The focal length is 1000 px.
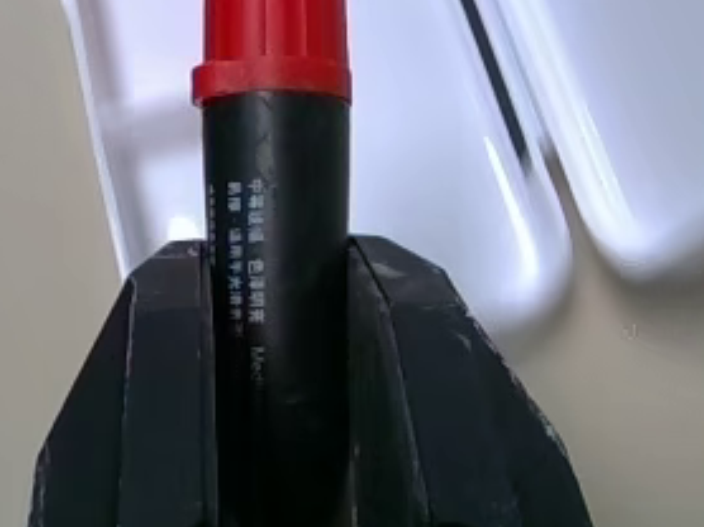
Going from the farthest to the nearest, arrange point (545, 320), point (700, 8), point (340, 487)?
point (545, 320), point (700, 8), point (340, 487)

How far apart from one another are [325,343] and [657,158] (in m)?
0.095

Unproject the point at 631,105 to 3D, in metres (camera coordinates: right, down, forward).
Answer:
(0.049, -0.029, 0.187)

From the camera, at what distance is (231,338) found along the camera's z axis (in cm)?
10.8

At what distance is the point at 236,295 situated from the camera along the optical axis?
10.8 centimetres

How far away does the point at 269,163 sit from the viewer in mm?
109

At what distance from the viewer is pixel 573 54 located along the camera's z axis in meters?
0.200

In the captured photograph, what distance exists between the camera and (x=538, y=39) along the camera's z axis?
0.206 m

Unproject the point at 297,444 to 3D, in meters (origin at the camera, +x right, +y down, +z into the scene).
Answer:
(-0.006, 0.019, 0.106)

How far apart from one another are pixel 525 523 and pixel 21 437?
14.0 cm

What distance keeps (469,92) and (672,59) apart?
0.161 ft

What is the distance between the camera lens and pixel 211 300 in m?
0.104

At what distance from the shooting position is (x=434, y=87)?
216 mm

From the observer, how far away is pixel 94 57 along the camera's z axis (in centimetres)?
22.0

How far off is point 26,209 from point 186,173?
1.44 inches

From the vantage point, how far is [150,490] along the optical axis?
8.1cm

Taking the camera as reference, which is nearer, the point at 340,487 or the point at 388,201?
the point at 340,487

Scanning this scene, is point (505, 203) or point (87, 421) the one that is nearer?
point (87, 421)

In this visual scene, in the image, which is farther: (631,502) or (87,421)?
(631,502)

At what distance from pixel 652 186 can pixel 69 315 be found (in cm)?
11.5

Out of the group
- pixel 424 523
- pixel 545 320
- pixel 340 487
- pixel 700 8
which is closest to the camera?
pixel 424 523

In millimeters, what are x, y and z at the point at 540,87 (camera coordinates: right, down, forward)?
(37, -35, 204)

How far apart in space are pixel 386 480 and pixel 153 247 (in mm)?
128
